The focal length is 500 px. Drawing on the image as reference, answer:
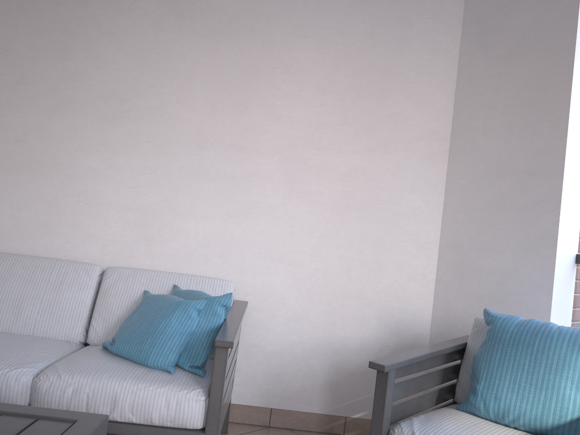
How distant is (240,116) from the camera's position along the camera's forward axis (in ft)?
9.01

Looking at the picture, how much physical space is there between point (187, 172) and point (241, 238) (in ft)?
1.52

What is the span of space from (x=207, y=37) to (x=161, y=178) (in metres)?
0.81

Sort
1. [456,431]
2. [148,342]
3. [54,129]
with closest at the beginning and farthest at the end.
[456,431]
[148,342]
[54,129]

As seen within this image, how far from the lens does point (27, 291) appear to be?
2.41m

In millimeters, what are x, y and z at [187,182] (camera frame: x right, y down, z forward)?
(-557, -192, 2722)

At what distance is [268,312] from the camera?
2.70 metres

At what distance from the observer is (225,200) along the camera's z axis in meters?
2.72

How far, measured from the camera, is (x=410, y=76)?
9.12 ft

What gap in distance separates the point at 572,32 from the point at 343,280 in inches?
64.9

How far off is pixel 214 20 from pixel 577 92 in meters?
1.90

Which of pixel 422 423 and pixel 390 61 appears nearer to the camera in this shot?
pixel 422 423

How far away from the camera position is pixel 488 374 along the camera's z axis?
6.24 feet

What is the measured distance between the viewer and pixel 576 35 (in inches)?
94.0

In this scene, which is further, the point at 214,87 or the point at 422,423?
the point at 214,87

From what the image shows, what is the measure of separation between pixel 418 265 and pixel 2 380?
200 centimetres

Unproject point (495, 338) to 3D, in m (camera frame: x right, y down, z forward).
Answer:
(0.80, 0.47, 1.96)

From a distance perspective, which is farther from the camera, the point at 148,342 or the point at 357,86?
the point at 357,86

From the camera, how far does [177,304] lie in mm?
2167

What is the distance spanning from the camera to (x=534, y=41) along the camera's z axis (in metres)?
2.52

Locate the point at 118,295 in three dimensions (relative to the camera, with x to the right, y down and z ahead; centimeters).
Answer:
(-83, 38, 243)

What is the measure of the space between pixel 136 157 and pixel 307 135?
93cm

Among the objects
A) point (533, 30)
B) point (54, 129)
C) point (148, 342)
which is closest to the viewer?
point (148, 342)
